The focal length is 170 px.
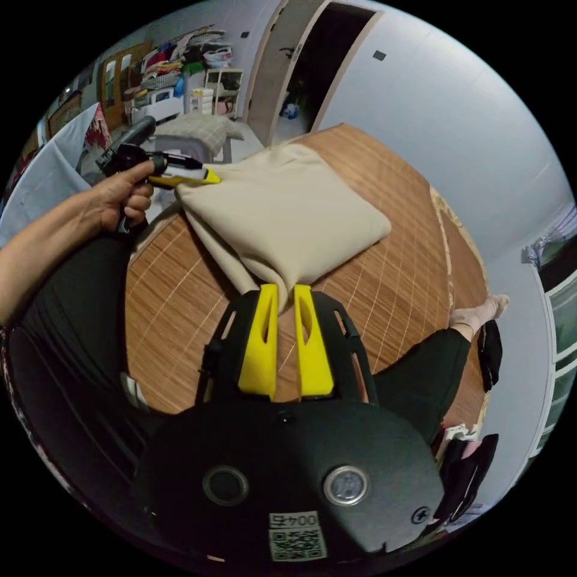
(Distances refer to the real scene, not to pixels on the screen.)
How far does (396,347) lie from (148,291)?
0.48 meters

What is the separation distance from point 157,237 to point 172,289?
4.22 inches

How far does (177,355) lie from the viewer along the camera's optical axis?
20.1 centimetres

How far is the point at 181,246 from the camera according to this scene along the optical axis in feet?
0.79

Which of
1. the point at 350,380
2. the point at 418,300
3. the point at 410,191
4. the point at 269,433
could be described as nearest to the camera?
the point at 269,433

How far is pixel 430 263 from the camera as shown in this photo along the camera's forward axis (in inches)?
17.12

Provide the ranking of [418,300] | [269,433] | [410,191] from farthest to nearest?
[410,191]
[418,300]
[269,433]

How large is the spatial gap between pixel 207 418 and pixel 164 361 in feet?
0.73

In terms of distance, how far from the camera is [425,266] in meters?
0.42

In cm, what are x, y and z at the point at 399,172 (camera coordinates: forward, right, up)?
(66.4, 60.9, 66.5)

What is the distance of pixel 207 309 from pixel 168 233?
6.27 inches

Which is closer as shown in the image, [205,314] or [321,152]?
[205,314]

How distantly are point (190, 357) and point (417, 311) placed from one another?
48.9 cm

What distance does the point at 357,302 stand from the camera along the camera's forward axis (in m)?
0.31

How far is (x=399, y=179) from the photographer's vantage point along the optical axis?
617 millimetres

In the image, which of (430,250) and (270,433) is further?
(430,250)

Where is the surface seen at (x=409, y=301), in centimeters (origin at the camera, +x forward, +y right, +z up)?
(35.0, 29.2, -2.0)

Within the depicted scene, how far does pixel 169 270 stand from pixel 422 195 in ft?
3.71

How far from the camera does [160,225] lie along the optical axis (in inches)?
9.42

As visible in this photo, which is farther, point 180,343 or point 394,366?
point 394,366

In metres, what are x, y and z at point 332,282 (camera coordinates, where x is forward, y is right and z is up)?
(0.305, 0.079, 0.021)

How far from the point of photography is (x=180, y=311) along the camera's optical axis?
218 millimetres

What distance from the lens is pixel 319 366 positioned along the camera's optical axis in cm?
6.8
